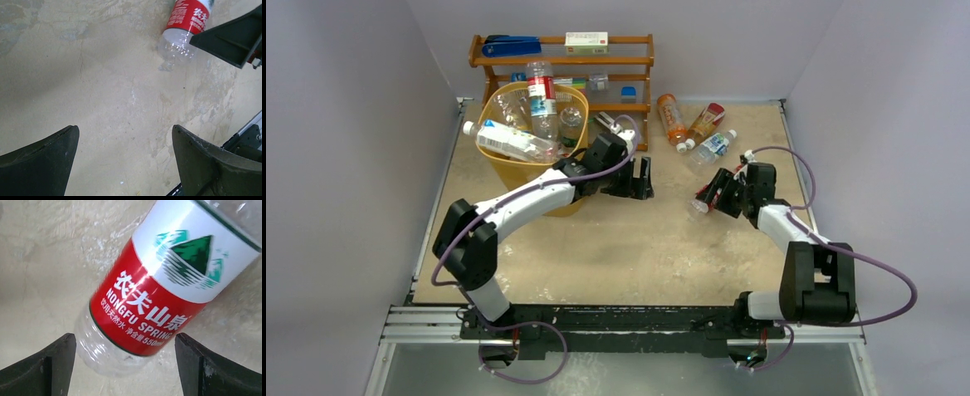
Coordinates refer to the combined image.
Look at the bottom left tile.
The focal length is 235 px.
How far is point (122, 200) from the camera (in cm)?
18.7
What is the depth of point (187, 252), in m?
0.110
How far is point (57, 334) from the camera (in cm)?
26.8
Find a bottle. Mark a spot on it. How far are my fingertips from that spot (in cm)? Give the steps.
Where the fingertips would meet: at (125, 337), depth ≈ 15.0 cm
Bottle: at (159, 298), depth ≈ 12.3 cm
Ahead = object depth - fingertip depth = 12.3 - 15.0 = -2.7 cm
Right of the fingertips ≈ 1.8 cm
Down from the fingertips ≈ -2.3 cm
Straight-line distance = √(ahead² + right² + down²) = √((-2.7)² + 1.8² + (-2.3)²) = 4.0 cm
